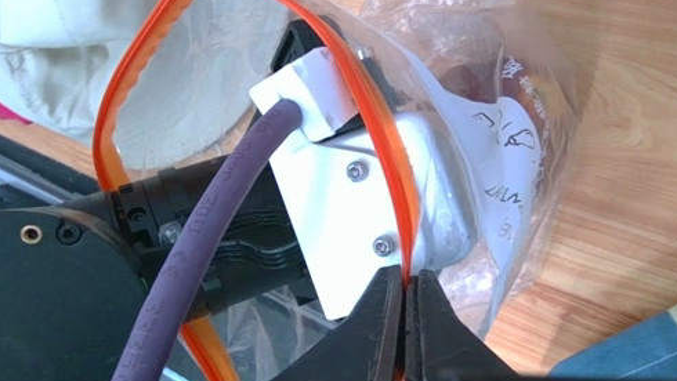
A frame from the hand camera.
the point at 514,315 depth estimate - 0.351 meters
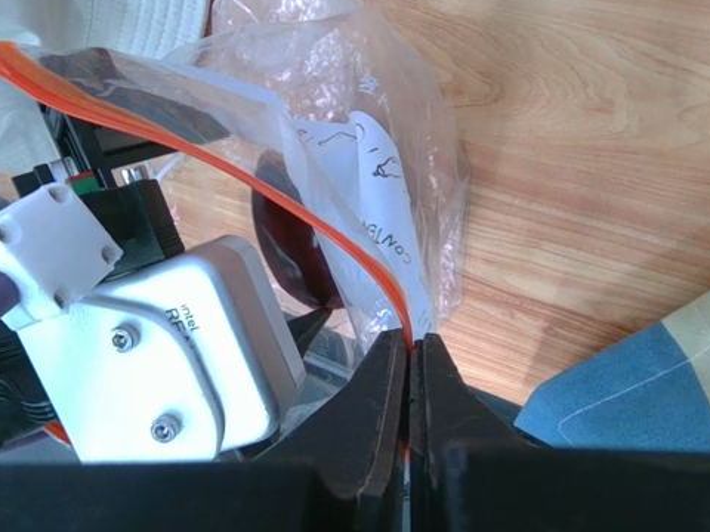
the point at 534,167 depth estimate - 0.294 meters
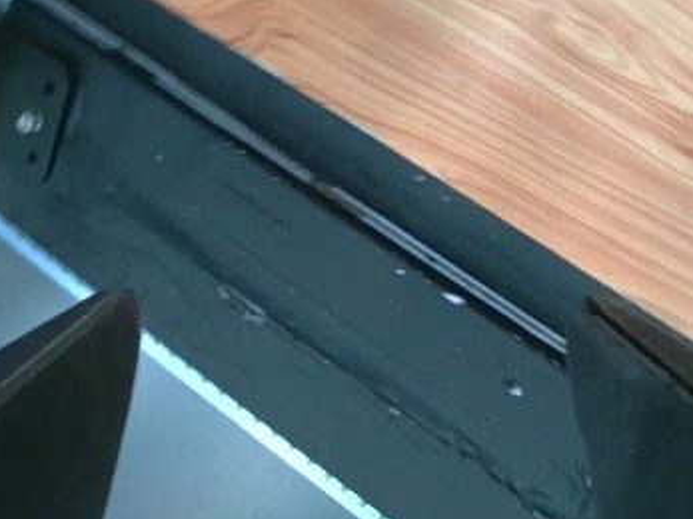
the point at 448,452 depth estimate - 0.370 meters
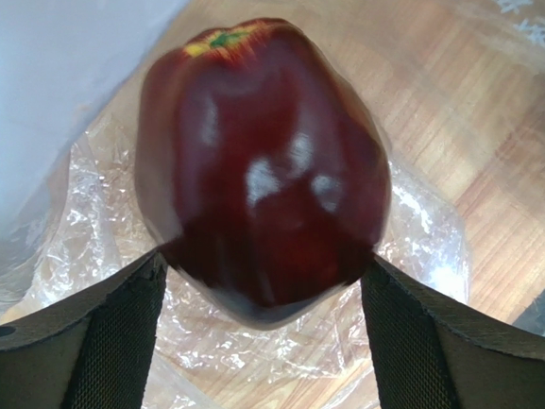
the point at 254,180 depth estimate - 0.110 meters
